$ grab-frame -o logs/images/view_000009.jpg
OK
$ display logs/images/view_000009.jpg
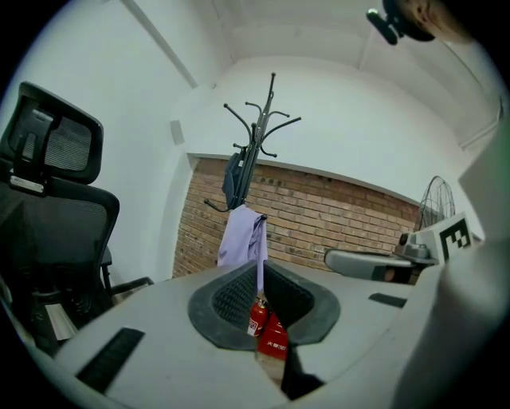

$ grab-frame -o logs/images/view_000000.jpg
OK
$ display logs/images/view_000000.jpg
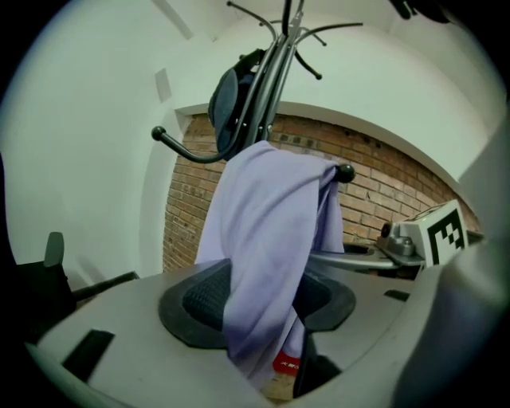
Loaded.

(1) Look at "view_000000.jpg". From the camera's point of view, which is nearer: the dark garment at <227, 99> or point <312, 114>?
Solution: The dark garment at <227, 99>
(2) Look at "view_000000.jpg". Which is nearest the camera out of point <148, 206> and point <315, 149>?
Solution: Point <315, 149>
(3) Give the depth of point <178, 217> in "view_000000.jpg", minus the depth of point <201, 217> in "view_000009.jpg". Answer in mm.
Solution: -273 mm
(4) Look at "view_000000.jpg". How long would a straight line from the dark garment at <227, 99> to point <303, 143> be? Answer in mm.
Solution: 509 mm
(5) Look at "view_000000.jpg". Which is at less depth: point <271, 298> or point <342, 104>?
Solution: Point <271, 298>
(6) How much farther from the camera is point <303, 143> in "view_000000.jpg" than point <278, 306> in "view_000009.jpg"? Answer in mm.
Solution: 455 mm
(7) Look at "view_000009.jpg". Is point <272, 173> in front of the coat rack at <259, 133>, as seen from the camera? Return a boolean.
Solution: False
